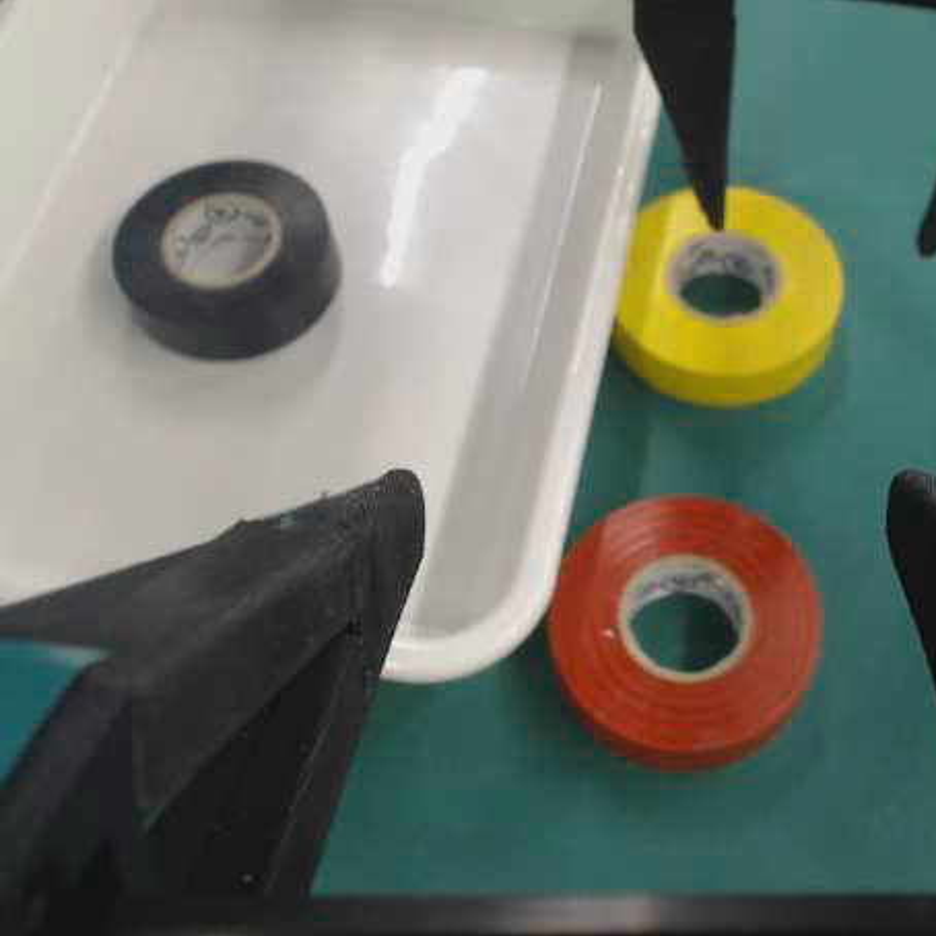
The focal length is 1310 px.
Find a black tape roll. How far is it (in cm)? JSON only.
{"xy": [227, 254], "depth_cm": 42.1}
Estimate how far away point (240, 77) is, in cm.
47.4
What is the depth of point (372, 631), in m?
0.15
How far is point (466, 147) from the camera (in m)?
0.46
